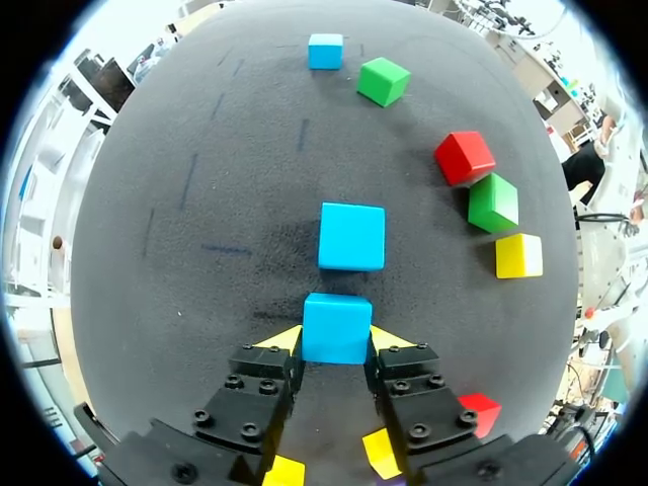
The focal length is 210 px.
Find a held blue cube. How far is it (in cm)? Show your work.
Location: (336, 326)
Endpoints: (301, 326), (370, 333)
Apparent size = sqrt((370 - 301)^2 + (333 - 326)^2) = 69 px
Real size ≈ 3.1 cm
Distance from the camera = focal length * real size / apparent size = 210 * 3.1 / 69 = 9.4 cm
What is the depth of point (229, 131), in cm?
13.5
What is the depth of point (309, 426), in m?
0.106
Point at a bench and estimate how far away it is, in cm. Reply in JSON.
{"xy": [204, 203], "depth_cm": 12.5}
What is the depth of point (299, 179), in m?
0.131
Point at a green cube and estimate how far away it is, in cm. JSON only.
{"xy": [384, 82], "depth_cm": 12.2}
